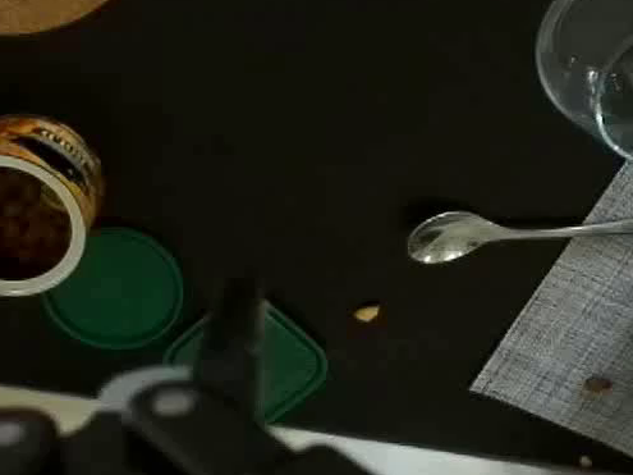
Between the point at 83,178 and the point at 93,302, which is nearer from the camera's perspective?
the point at 83,178

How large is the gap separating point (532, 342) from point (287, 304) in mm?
165

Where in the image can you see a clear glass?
(622, 58)

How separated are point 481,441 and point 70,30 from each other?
388 mm

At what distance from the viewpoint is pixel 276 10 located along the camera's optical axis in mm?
509

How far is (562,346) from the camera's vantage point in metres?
0.622

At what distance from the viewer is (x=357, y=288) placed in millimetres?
597

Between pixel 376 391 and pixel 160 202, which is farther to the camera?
pixel 376 391

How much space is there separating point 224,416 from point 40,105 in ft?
1.492

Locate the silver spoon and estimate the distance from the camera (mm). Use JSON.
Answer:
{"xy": [454, 236], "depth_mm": 562}

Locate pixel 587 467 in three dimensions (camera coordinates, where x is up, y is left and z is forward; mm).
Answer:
(-166, -195, 678)

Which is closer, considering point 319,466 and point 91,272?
point 319,466

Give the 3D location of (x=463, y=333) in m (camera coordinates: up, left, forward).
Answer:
(-0.063, -0.097, 0.616)

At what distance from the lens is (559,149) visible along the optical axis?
0.551 metres

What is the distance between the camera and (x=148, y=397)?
117 millimetres

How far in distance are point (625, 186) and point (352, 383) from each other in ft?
0.722

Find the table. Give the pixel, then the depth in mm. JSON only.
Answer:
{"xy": [508, 301], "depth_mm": 604}

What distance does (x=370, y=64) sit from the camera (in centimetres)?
52.5

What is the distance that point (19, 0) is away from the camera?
498 millimetres

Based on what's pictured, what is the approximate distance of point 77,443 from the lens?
0.116 m
